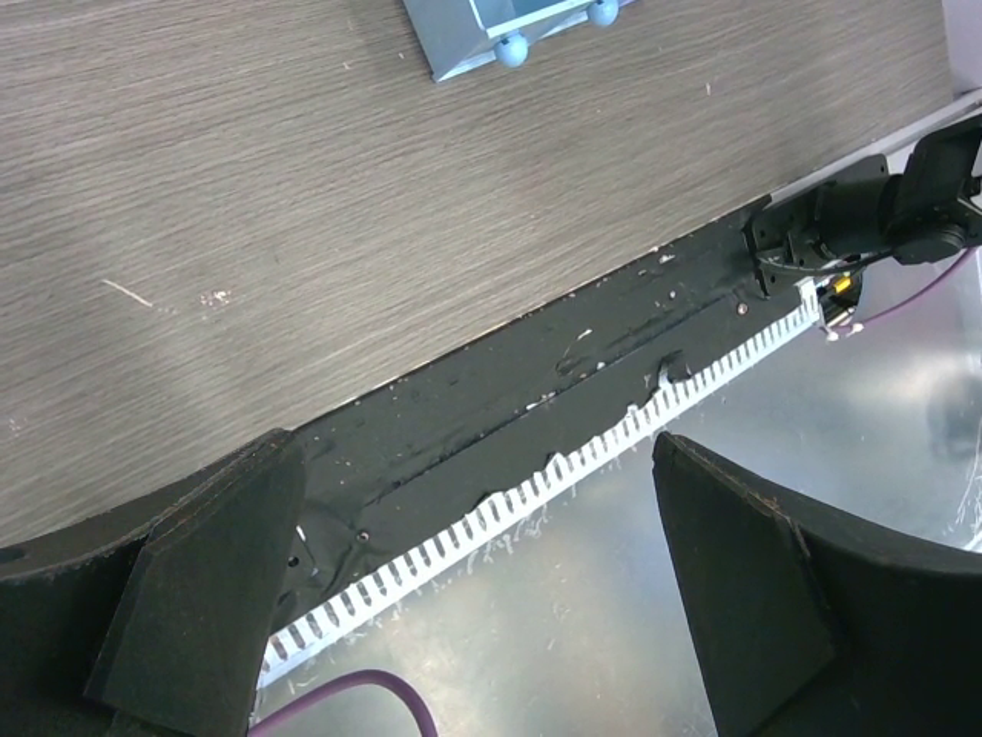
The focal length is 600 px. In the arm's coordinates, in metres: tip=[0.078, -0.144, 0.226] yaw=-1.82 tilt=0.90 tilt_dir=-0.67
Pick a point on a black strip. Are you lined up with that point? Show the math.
Black strip: at (404, 459)
Going straight down, the gripper lands at: (304, 375)
Error right in the picture ≈ 0.058 m
Error up in the picture ≈ -0.055 m
Picture right, in the arm's axes = (cos(yaw), sin(yaw)) = (cos(-1.82), sin(-1.82)) = (-0.247, -0.969)
Picture up, in the arm's axes = (-sin(yaw), cos(yaw)) = (0.969, -0.247)
Move = error right * picture right + error up * picture up = 0.058 * (-0.247, -0.969) + (-0.055) * (0.969, -0.247) = (-0.068, -0.043) m
Target = tip + move = (0.078, -0.144) + (-0.068, -0.043) = (0.010, -0.187) m
Distance to move = sqrt((-0.068)^2 + (-0.043)^2) = 0.080 m
Lined up (within 0.02 m)? 0.080 >= 0.02, so no
